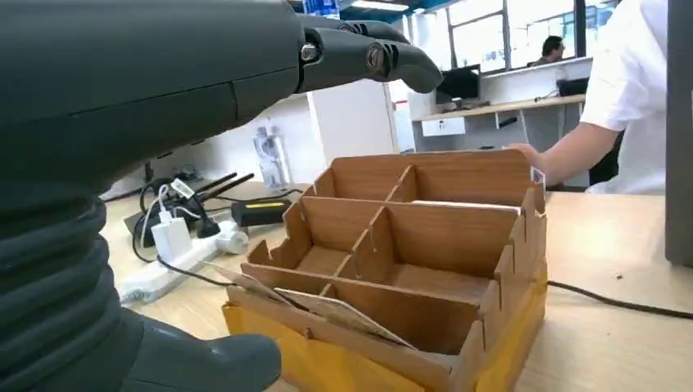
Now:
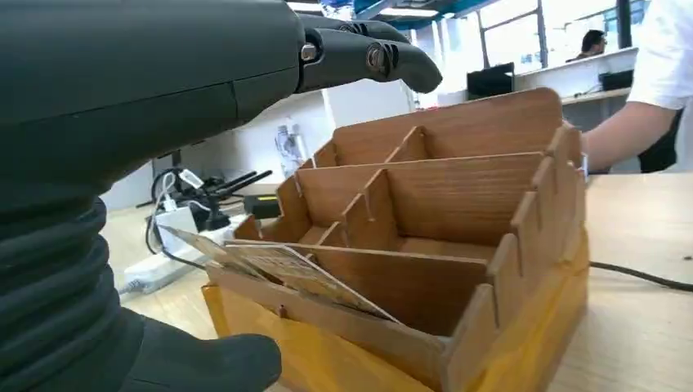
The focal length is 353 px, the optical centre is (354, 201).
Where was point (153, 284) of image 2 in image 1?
[153, 294]
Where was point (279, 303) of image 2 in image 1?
[305, 326]
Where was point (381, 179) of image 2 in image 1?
[382, 215]
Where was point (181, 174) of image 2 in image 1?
[172, 184]
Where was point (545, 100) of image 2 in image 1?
[519, 159]
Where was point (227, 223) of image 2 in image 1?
[217, 230]
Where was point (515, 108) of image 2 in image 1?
[494, 162]
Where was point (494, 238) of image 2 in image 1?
[476, 270]
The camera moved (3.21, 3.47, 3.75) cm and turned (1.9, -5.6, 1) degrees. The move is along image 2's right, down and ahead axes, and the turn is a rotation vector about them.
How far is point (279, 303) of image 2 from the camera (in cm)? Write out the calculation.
Match in image 1: (305, 326)
Lens distortion: small
Corrected for the turn = (305, 326) rotated by (-1.9, 5.6, -1) degrees = (342, 339)
Parallax in x = 342 − 279 = 63 px
Pixels from centre = 342 − 354 = -12 px
Depth = (focal length × move right − pixels from centre × move ahead) ÷ parallax = (353 × 3.21 − (-12) × 3.75) ÷ 63 = (1133.13 − (-45)) ÷ 63 = 1178.13 ÷ 63 = 18.7 cm
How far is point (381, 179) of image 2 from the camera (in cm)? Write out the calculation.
Match in image 1: (382, 215)
Lens distortion: small
Corrected for the turn = (382, 215) rotated by (-1.9, 5.6, -1) degrees = (418, 226)
Parallax in y = 226 − 179 = 47 px
Pixels from centre = 226 − 201 = 25 px
Depth = (focal length × move down − pixels from centre × move ahead) ÷ parallax = (353 × 3.47 − 25 × 3.75) ÷ 47 = (1224.91 − 93.75) ÷ 47 = 1131.16 ÷ 47 = 24.1 cm
